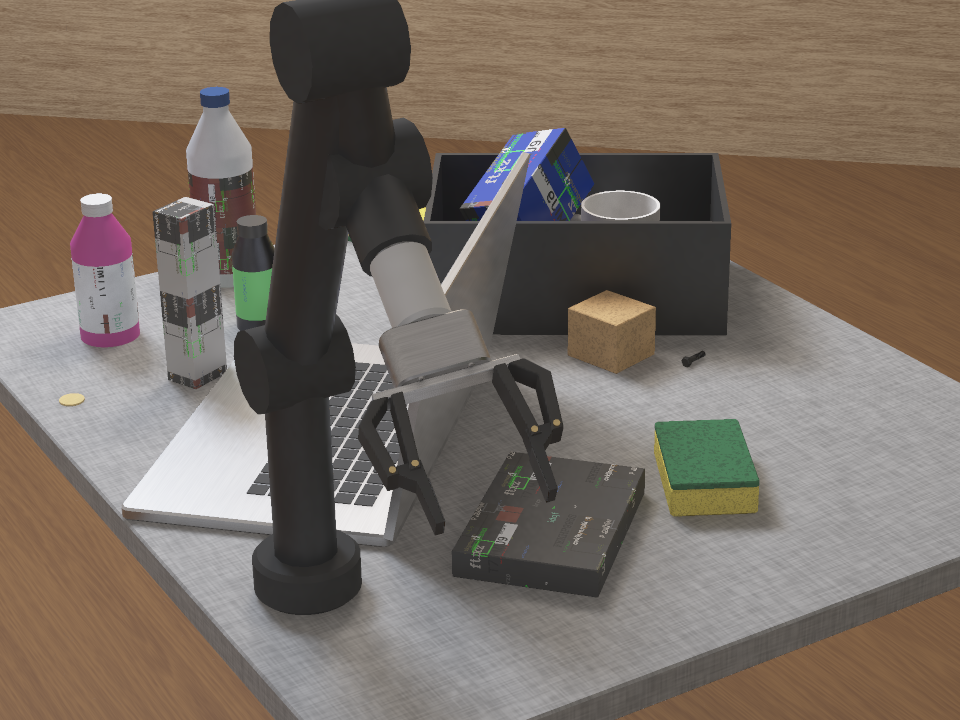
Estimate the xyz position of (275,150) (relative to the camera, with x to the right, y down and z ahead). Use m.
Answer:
(-0.481, -0.493, 4.723)

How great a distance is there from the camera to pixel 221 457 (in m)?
1.76

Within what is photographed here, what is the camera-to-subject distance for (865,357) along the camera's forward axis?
195.2cm

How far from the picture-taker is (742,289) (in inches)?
82.80

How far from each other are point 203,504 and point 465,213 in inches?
18.67

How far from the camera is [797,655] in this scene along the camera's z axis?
281.5cm

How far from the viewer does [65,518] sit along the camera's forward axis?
125.59 inches

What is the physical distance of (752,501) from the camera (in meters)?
1.68

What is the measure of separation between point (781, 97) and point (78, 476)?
3053 mm

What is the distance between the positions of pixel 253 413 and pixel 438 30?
2944 millimetres

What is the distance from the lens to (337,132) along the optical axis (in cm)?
132.3

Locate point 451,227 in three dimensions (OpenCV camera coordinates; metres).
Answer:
(-0.028, -0.130, 1.964)

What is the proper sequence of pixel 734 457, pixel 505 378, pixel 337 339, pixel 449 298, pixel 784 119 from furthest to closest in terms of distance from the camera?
pixel 784 119 → pixel 734 457 → pixel 449 298 → pixel 337 339 → pixel 505 378

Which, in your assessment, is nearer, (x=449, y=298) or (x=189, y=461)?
(x=449, y=298)

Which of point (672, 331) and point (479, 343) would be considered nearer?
point (479, 343)

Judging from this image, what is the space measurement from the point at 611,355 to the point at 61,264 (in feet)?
7.93

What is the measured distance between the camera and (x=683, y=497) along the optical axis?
5.490 ft
